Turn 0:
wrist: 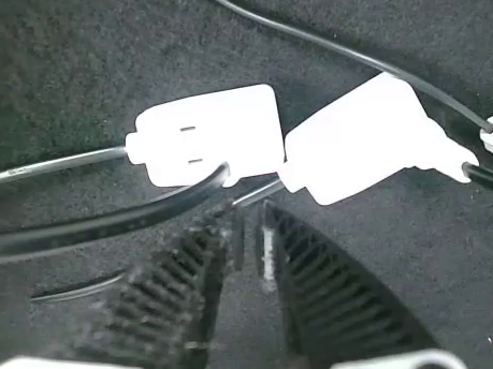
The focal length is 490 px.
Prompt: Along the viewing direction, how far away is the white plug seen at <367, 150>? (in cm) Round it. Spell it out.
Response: sixteen centimetres

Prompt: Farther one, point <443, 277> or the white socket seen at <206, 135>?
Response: point <443, 277>

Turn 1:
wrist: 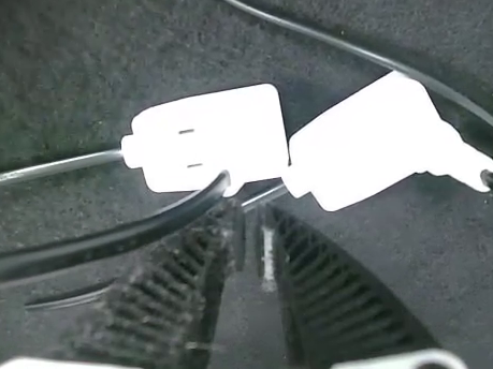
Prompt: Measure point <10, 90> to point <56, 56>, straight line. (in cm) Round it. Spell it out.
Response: two centimetres

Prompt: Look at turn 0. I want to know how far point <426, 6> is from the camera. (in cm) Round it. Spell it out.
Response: sixteen centimetres

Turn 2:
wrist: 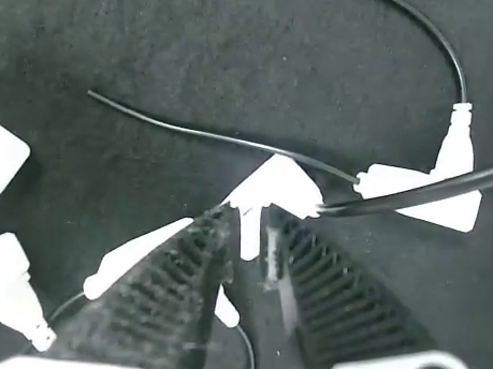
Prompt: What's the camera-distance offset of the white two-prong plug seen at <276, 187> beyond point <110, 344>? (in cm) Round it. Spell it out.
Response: fourteen centimetres

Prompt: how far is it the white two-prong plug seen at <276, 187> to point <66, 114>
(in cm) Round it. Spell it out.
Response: ten centimetres

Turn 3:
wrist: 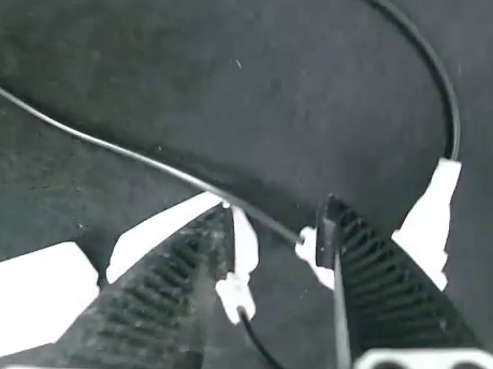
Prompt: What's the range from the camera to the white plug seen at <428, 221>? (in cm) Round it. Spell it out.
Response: nineteen centimetres

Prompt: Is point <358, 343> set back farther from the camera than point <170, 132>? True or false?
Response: false

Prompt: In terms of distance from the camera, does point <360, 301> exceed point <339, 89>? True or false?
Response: false

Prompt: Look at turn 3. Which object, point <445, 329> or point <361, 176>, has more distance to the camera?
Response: point <361, 176>

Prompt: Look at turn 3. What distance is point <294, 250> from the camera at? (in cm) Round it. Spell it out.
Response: twenty centimetres

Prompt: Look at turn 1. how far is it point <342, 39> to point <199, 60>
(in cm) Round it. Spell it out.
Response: five centimetres

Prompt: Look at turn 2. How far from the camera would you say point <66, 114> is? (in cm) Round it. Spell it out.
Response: twenty-three centimetres

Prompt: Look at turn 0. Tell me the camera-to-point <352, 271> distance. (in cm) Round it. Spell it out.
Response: eleven centimetres

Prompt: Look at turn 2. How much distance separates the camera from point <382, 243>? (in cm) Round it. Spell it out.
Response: twenty-five centimetres

